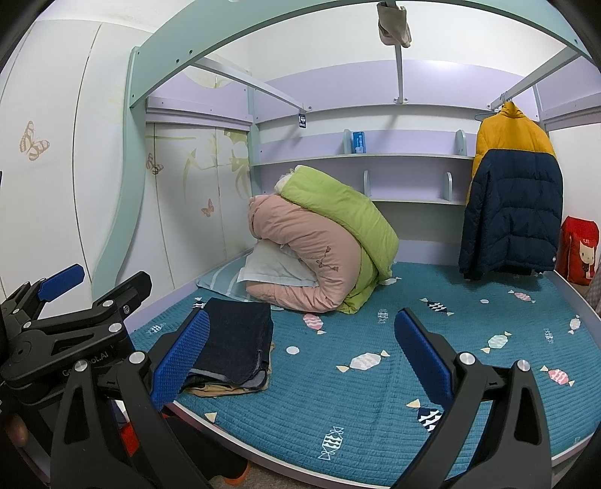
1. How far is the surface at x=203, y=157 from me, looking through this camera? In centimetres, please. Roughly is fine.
106 cm
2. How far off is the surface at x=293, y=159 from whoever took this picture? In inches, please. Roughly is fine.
51 in
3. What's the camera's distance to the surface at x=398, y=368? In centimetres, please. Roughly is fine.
57 cm
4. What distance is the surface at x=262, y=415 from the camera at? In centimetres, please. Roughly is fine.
46 cm
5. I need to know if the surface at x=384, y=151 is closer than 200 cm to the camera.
Yes
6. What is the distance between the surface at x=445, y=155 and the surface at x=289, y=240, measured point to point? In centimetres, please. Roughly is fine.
87 cm
